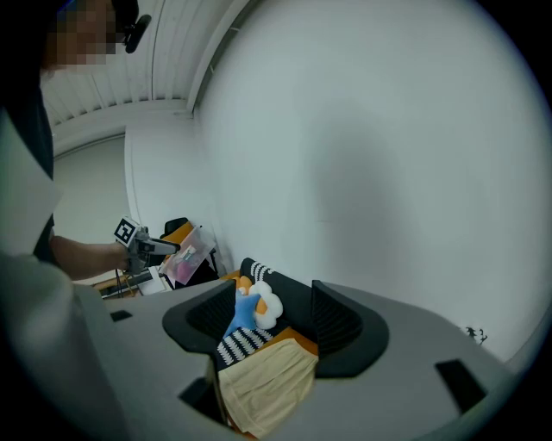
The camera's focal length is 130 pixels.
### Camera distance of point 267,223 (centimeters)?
Maybe 81.9 cm.

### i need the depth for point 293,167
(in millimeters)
Somewhere near 572 mm.

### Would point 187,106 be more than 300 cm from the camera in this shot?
No.

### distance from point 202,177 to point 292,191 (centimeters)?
Roughly 168.3 cm.

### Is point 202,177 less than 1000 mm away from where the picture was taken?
No.

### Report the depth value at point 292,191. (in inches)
24.0 in, roughly.

